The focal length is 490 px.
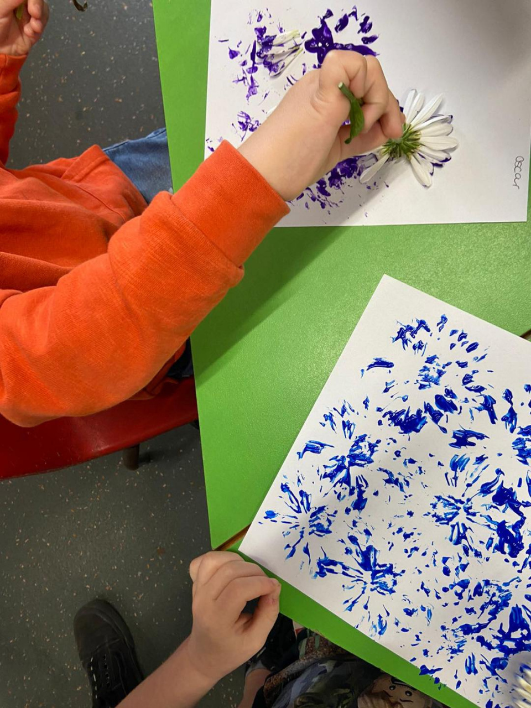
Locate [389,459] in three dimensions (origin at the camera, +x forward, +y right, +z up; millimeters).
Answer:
(471, 119, -101)

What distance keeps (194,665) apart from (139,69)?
41.6 inches

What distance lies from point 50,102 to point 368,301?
0.96 m

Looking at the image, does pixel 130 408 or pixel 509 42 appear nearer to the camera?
pixel 509 42

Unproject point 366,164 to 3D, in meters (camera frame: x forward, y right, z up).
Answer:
(0.47, 0.10, 0.18)

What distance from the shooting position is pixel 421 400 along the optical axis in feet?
1.52

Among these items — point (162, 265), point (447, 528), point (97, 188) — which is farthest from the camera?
point (97, 188)

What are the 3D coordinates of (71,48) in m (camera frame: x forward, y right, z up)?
(1.05, -0.41, 0.65)

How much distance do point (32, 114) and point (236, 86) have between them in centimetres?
79

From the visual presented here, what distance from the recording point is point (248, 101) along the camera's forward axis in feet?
1.61

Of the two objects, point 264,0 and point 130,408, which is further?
point 130,408

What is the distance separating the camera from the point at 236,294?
50 centimetres

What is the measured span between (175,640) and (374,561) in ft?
2.16

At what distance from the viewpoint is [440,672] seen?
488 millimetres

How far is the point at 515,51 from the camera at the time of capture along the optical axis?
1.45 ft

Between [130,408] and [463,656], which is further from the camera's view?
[130,408]

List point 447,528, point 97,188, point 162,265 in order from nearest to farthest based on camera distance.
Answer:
1. point 162,265
2. point 447,528
3. point 97,188

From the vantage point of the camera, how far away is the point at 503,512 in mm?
462

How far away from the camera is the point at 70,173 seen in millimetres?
629

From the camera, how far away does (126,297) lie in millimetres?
411

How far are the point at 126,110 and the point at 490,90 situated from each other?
2.62 feet

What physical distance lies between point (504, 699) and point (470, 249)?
1.45 ft

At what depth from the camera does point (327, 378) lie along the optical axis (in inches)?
18.9
